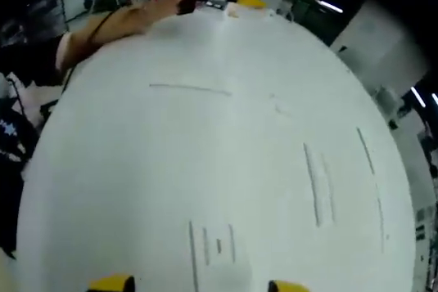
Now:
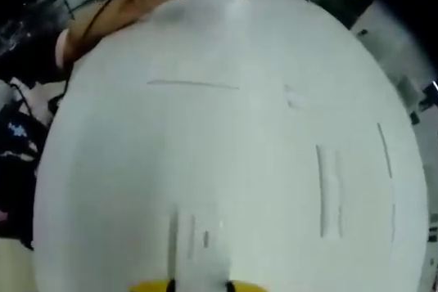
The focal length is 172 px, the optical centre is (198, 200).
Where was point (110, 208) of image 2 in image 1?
[105, 202]
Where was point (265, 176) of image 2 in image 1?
[259, 171]
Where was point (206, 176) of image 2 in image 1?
[204, 170]
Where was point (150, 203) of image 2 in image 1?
[148, 196]
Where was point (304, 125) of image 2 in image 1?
[290, 128]
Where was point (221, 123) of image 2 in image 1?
[215, 124]
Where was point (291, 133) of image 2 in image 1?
[279, 134]
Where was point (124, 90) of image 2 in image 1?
[123, 92]
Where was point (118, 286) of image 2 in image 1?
hidden
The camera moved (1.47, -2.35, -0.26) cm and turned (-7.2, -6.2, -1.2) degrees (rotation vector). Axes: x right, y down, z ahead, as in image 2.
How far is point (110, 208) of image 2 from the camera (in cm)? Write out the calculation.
In image 1: (105, 202)
Lens distortion: too large to triangulate
Depth ≈ 13.8 cm
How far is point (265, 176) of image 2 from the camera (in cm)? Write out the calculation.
In image 1: (259, 171)
Lens distortion: small
Corrected for the turn = (259, 171) rotated by (7.2, 6.2, 1.2) degrees = (284, 148)
Parallax in y = 148 - 176 = -28 px
Pixels from centre = 148 - 200 = -52 px
Depth = (focal length × move down - pixels from centre × move ahead) / parallax = (172 × (-2.35) - (-52) × (-0.26)) / (-28) = (-404.2 - 13.52) / (-28) = -417.72 / (-28) = 14.9 cm
